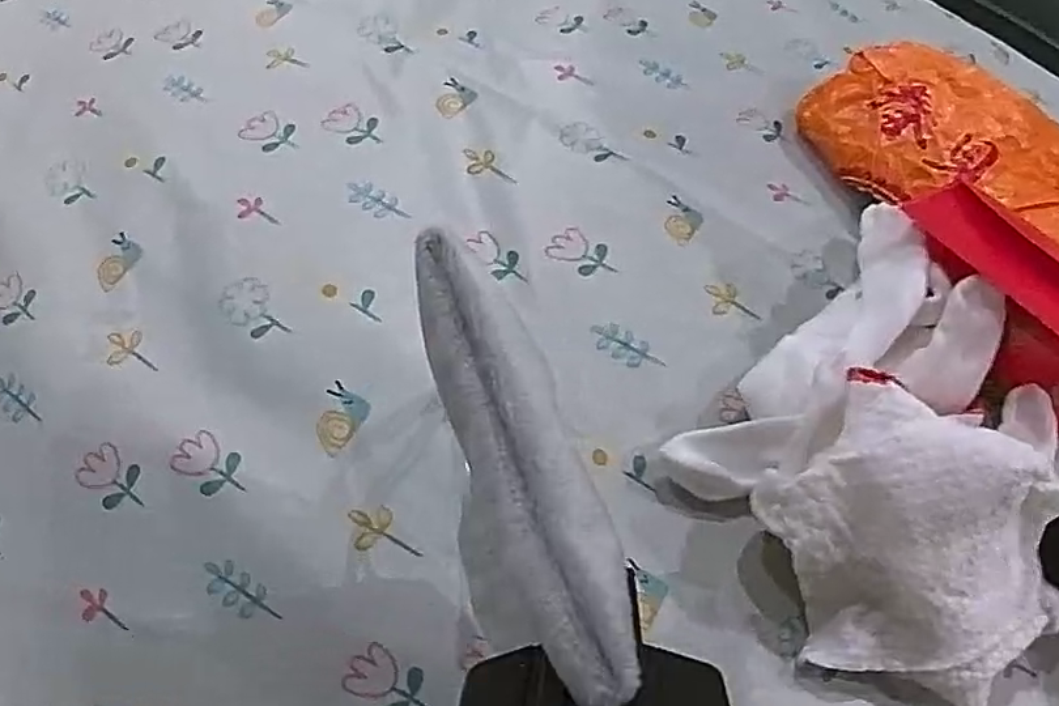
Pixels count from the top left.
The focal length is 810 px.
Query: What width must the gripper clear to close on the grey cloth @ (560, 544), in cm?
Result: 1.4 cm
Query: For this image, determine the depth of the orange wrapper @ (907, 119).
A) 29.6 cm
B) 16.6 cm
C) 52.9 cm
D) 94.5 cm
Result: A
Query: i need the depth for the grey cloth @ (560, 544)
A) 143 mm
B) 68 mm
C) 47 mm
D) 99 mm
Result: D
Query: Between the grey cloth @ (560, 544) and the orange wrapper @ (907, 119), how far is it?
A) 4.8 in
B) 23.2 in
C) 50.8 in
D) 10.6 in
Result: D
